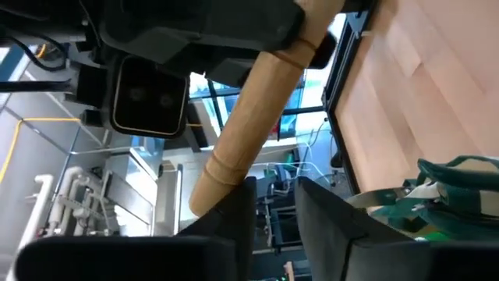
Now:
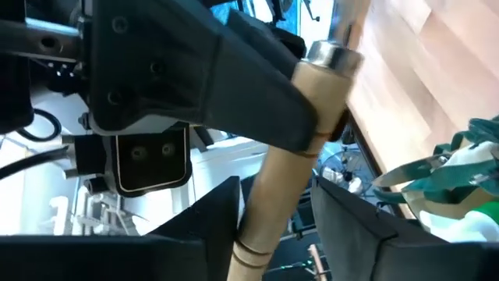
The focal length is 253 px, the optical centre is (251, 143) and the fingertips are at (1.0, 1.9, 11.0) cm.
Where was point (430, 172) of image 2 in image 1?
[395, 200]
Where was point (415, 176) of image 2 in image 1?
[383, 202]
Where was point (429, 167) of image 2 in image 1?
[395, 196]
